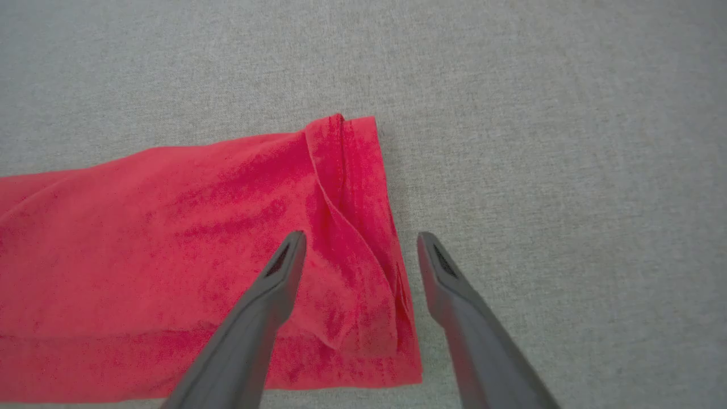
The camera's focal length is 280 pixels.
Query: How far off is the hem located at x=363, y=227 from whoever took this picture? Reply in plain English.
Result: The hem located at x=363, y=227 appears at a camera distance of 14.5 centimetres.
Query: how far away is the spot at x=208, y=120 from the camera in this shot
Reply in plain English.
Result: The spot at x=208, y=120 appears at a camera distance of 17.8 centimetres.
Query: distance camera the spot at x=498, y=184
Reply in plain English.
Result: The spot at x=498, y=184 appears at a camera distance of 14.6 centimetres.
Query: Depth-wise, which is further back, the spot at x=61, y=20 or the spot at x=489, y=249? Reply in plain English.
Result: Depth comparison of the spot at x=61, y=20 and the spot at x=489, y=249: the farther is the spot at x=61, y=20.
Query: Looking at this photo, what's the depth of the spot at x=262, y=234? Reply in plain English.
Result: Along the camera's viewing axis, the spot at x=262, y=234 is 15.1 centimetres out.
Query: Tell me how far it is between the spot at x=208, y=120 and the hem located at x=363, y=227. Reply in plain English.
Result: The hem located at x=363, y=227 lies at a distance from the spot at x=208, y=120 of about 12.5 centimetres.
